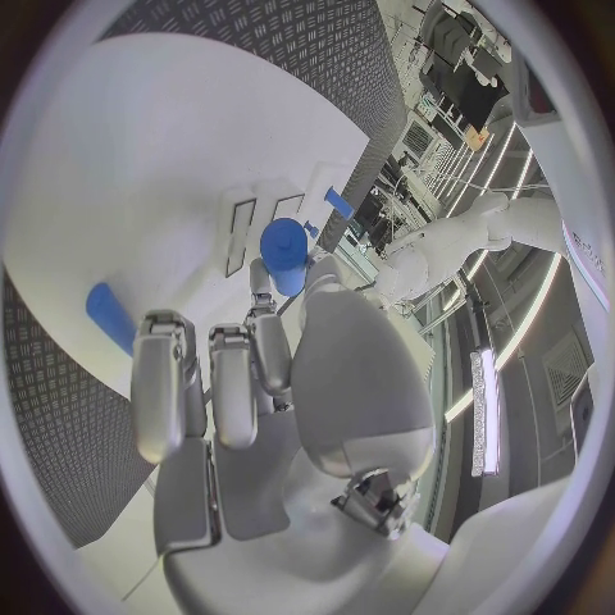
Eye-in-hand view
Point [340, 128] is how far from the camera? That's 0.146 meters.
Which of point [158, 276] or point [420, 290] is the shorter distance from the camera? Point [158, 276].
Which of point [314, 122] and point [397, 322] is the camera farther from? My answer is point [397, 322].
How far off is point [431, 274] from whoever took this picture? Close to 0.293 meters.
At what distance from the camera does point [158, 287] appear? Roughly 0.086 meters.
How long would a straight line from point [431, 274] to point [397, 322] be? They're about 0.996 meters apart.
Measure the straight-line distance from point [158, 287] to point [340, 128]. Looks like 0.203 meters.
